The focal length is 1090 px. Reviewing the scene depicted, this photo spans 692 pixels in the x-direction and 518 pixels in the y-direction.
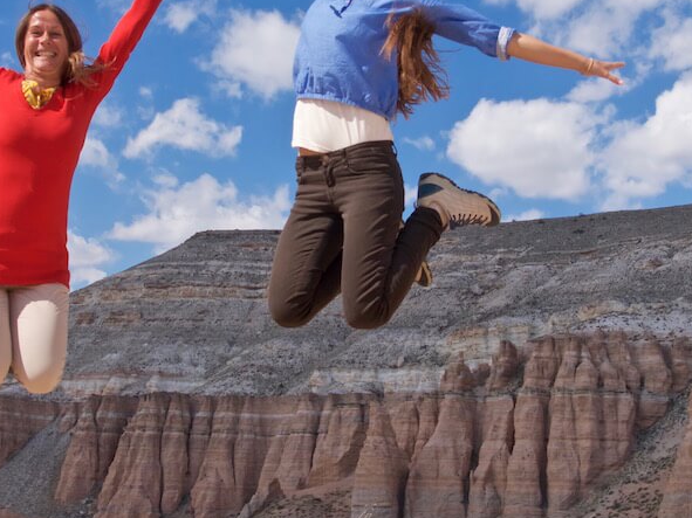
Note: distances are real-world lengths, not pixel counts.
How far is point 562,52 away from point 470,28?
577 mm

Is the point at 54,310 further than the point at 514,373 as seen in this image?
No

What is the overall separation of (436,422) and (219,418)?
50.4ft

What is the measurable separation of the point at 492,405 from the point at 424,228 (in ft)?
176

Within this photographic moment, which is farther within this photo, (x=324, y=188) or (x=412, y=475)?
(x=412, y=475)

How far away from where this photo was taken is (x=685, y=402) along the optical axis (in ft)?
181

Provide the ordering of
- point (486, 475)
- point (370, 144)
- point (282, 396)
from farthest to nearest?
point (282, 396) > point (486, 475) > point (370, 144)

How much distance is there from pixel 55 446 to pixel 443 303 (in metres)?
28.1

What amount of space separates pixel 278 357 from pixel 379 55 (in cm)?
6978

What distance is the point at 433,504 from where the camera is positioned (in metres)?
57.4

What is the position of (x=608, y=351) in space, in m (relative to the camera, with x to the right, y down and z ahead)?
(13.85, 4.84, 58.02)

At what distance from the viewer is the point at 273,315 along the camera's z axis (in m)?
6.58

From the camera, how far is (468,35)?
587 cm

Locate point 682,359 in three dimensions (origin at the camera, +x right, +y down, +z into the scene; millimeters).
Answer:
(17519, 5205, 57319)

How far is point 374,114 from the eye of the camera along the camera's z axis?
638 centimetres

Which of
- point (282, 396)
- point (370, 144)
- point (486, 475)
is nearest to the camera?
point (370, 144)

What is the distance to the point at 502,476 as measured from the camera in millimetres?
56112

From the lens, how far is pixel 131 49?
22.6 feet

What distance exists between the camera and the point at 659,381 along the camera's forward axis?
56.2m

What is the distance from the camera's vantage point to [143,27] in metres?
6.90

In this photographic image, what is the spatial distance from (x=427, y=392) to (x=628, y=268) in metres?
17.0

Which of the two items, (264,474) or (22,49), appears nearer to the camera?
(22,49)

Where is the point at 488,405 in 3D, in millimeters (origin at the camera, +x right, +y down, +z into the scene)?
(7696, 7844, 59351)
